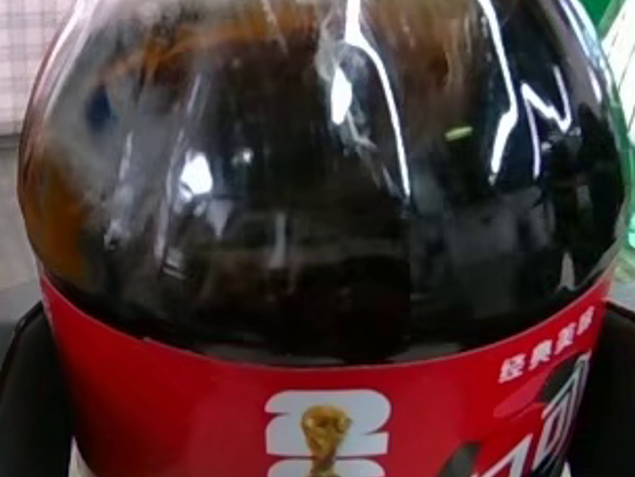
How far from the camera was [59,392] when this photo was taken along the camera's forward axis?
86mm

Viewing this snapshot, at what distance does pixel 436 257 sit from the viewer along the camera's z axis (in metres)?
0.065

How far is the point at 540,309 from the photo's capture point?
6.9 cm

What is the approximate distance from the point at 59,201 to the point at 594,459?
0.061 meters

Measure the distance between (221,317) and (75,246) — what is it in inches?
0.59

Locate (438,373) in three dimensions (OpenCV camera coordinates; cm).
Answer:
(0.9, 1.1, 6.6)

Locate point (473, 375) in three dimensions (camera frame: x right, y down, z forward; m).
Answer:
(0.012, 0.011, 0.067)

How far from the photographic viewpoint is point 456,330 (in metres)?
0.065

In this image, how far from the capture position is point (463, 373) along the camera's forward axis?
6.7cm

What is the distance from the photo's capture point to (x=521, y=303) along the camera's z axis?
0.068 meters

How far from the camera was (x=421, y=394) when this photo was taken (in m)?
0.067

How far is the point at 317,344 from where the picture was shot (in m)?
0.064

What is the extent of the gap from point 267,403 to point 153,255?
15 millimetres

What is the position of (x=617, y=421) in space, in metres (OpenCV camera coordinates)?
(0.030, 0.018, 0.085)

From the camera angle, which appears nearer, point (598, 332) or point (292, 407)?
point (292, 407)

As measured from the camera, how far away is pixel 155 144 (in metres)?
0.068

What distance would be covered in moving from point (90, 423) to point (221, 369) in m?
0.021

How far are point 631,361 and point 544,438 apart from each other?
0.041ft
